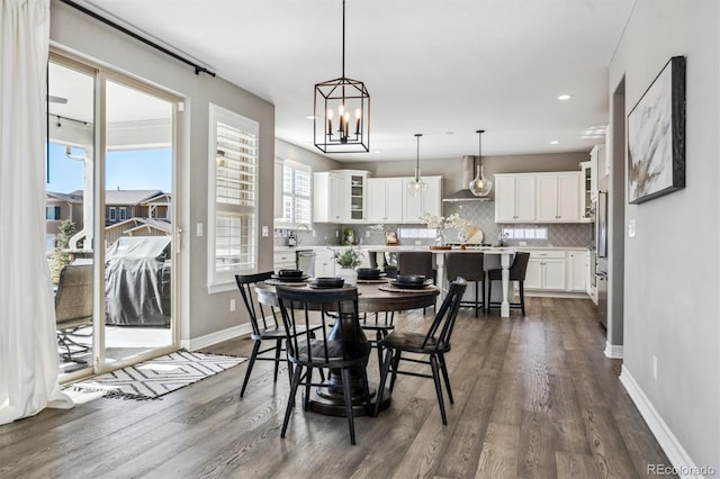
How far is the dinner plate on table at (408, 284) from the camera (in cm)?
311.7
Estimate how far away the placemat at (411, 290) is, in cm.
307.8
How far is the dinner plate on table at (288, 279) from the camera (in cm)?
338.9
